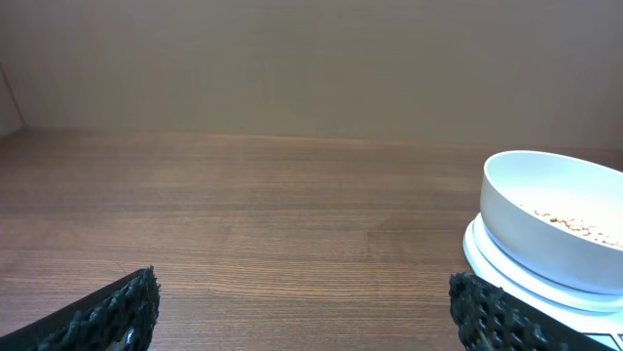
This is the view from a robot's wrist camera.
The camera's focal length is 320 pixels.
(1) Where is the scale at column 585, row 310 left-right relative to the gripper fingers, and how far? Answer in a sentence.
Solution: The left/right gap between the gripper fingers and the scale at column 585, row 310 measures 0.228 m to the right.
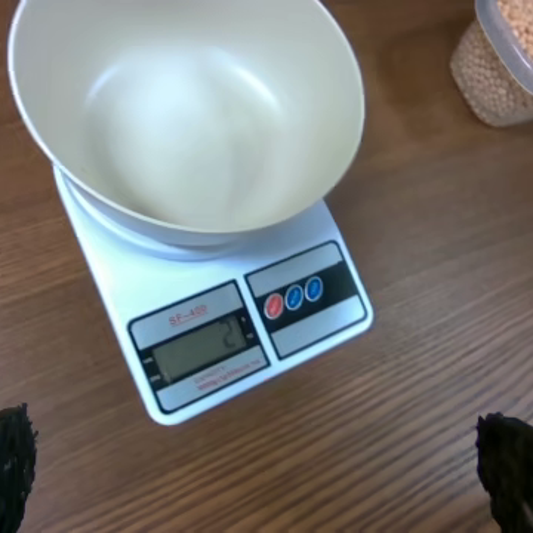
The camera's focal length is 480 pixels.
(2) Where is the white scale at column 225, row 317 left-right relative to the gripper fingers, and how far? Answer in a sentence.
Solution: The left/right gap between the gripper fingers and the white scale at column 225, row 317 measures 0.024 m to the left.
